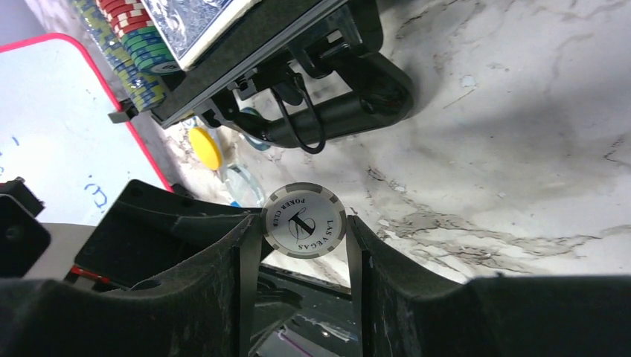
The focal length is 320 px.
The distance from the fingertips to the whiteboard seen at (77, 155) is 43 cm.
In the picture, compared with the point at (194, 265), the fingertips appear higher.
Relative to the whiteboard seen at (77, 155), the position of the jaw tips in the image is lower.
